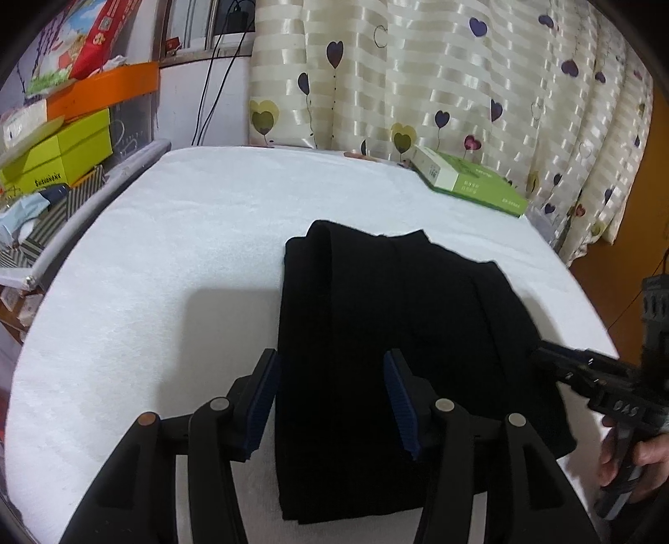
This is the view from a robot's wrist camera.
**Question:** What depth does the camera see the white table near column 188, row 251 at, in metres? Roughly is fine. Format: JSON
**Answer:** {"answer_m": 0.20}

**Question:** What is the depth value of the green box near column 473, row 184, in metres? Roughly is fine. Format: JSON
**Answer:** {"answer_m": 0.37}

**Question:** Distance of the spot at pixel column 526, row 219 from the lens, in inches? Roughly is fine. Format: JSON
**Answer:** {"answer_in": 17}

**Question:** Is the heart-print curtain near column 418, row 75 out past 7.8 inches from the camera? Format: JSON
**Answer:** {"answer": true}

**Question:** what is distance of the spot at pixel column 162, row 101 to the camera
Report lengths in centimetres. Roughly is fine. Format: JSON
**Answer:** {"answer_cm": 39}

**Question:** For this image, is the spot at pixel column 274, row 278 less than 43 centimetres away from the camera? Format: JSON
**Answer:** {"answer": true}

